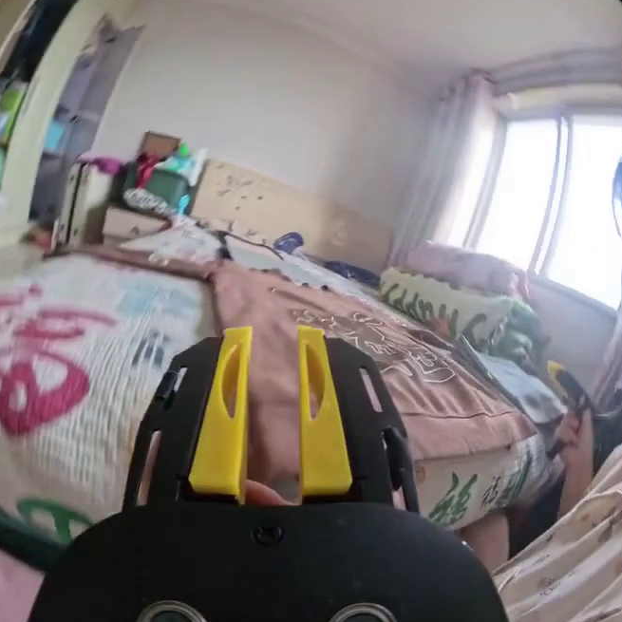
1. Estimate, in the real 3D scene, the distance from point (352, 248) to point (479, 140). [m] Format: JSON
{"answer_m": 2.08}
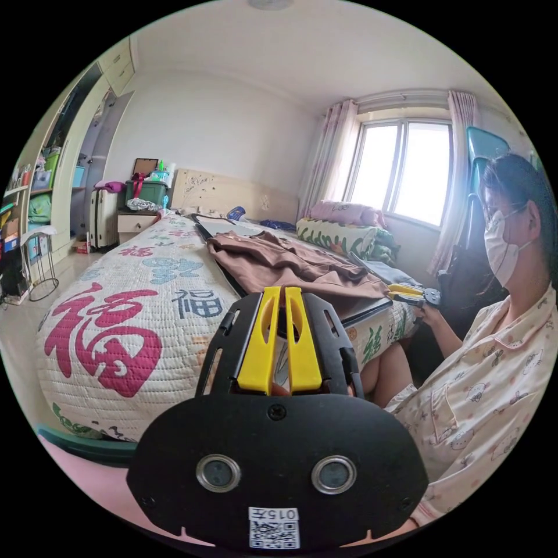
2. Estimate, in the real 3D scene, the distance from point (313, 222) to point (198, 339). [m] Format: JSON
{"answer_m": 2.22}
